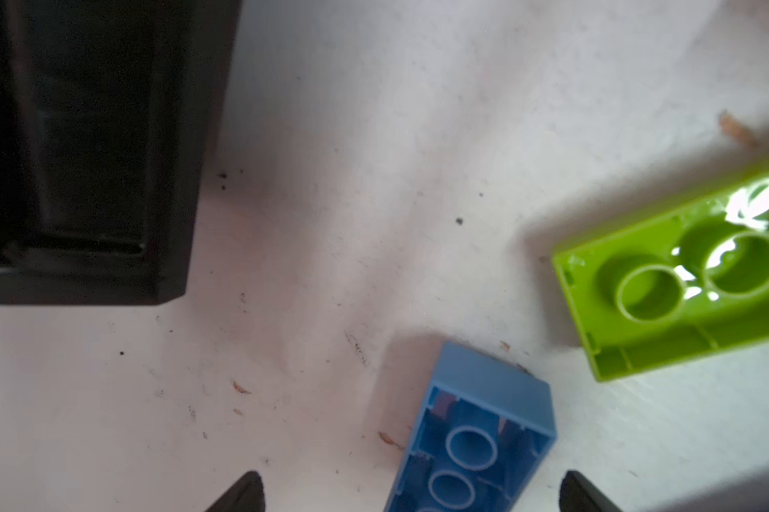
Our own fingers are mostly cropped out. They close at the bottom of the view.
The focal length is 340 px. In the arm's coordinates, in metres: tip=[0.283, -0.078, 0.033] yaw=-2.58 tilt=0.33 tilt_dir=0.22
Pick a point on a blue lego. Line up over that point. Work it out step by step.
Blue lego: pixel (482, 439)
Spot straight below the gripper: (417, 476)
Gap right in the picture ≈ 0.018 m
Gap up in the picture ≈ 0.016 m
Picture right, in the arm's axes = (cos(yaw), sin(yaw)) = (cos(-2.58), sin(-2.58)) = (-0.846, -0.533)
Picture up, in the arm's axes = (-sin(yaw), cos(yaw)) = (0.533, -0.846)
Move = gap right * picture right + gap up * picture up = 0.018 * (-0.846, -0.533) + 0.016 * (0.533, -0.846) = (-0.007, -0.023) m
Target = tip + move = (0.283, -0.078) + (-0.007, -0.023) = (0.276, -0.101) m
Distance to move = sqrt((-0.007)^2 + (-0.023)^2) = 0.024 m
Lined up before the move (within 0.02 m)? 0.024 >= 0.02, so no
